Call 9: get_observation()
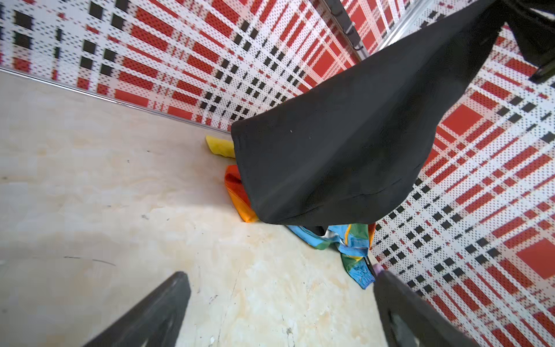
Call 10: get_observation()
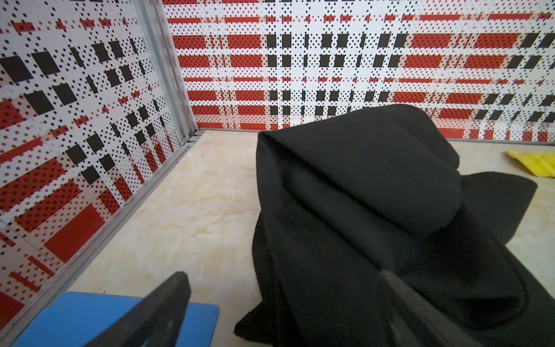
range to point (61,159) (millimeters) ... 257
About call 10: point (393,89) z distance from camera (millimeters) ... 429
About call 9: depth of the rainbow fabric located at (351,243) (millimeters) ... 557
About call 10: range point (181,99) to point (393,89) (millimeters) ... 479
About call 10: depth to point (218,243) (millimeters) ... 236
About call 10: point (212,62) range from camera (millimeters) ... 424
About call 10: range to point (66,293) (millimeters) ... 193
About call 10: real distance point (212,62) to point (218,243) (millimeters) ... 364
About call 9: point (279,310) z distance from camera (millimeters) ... 327
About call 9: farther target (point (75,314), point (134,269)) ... point (134,269)
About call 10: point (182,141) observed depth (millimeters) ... 488
